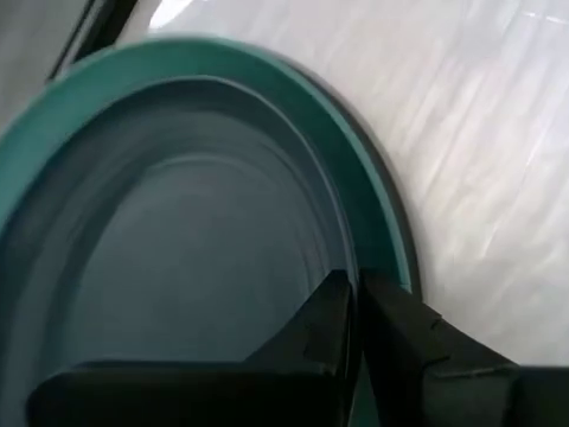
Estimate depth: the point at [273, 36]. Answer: around 20.4 centimetres
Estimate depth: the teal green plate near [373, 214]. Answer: around 13.1 centimetres
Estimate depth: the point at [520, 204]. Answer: around 13.7 centimetres
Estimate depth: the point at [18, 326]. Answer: around 19.7 centimetres
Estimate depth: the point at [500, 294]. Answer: around 13.5 centimetres
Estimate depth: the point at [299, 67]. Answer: around 19.1 centimetres
